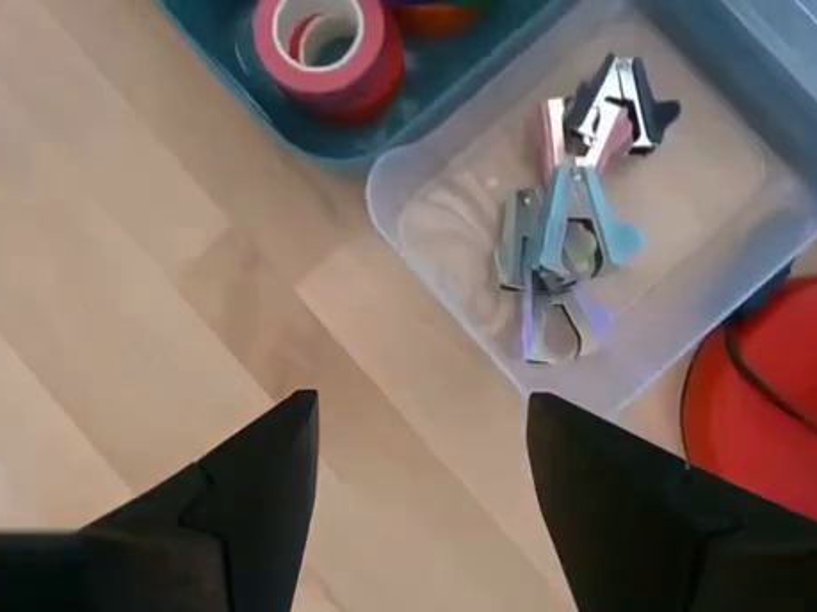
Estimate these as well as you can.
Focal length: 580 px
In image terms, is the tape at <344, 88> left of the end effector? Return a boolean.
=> true
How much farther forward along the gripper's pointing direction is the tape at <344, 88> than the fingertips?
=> ~189 millimeters
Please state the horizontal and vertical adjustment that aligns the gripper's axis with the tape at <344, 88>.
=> 25 millimeters left / 62 millimeters up
